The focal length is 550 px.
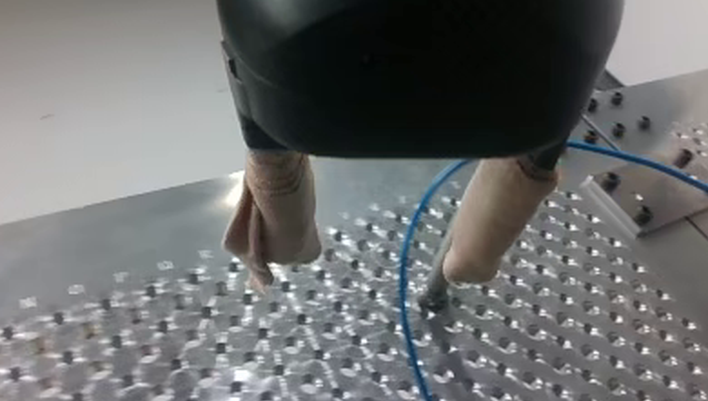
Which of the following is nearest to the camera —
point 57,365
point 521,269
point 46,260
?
point 57,365

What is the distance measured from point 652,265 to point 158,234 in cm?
28.6

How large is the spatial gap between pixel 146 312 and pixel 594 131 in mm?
330

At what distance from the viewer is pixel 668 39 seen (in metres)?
0.620

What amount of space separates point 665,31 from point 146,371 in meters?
0.637

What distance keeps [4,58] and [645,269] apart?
1.512ft

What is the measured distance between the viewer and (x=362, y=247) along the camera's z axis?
30.3 centimetres

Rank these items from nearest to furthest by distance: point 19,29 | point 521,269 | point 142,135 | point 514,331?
1. point 514,331
2. point 521,269
3. point 142,135
4. point 19,29

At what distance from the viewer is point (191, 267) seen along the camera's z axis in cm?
27.5

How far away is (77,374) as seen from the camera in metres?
0.231

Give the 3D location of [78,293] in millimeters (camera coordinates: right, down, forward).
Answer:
(-126, 43, 255)

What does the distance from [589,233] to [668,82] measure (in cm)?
22.6

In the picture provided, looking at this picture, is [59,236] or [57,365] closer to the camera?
[57,365]

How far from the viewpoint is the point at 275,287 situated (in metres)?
0.276

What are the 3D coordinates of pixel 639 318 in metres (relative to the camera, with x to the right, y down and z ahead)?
(0.158, 0.065, 0.304)

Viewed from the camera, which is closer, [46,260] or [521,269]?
[46,260]

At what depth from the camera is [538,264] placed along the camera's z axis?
1.042 ft

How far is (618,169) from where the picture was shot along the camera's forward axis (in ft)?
1.246

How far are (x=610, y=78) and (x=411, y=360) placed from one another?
1.244 feet

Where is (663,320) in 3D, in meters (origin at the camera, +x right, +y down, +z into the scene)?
(0.174, 0.067, 0.308)

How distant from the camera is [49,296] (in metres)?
0.251

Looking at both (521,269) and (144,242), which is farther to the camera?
(521,269)

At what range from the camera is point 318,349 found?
25.8cm
